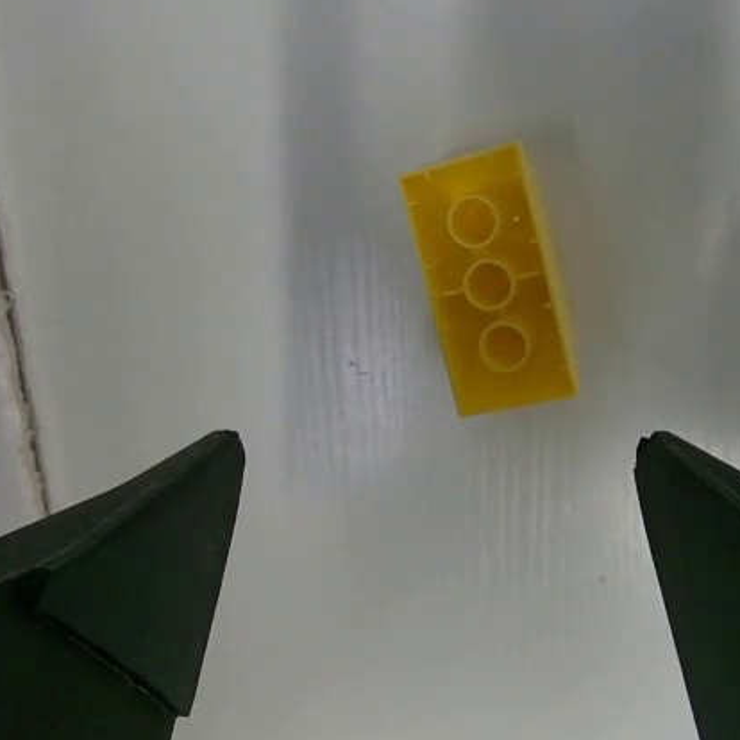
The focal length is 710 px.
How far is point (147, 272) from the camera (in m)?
0.22
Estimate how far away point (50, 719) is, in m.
0.08
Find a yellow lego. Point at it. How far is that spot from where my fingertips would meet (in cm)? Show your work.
Where the fingertips would meet: pixel (436, 454), depth: about 14.9 cm
Yellow lego: pixel (474, 208), depth: about 17.0 cm
Ahead = object depth - fingertip depth = 17.0 - 14.9 = 2.1 cm
Right of the fingertips: about 0.9 cm
Down from the fingertips: about -5.6 cm
Total distance = sqrt(ahead^2 + right^2 + down^2) = sqrt(2.1^2 + 0.9^2 + (-5.6)^2) = 6.0 cm
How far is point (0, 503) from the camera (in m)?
0.25
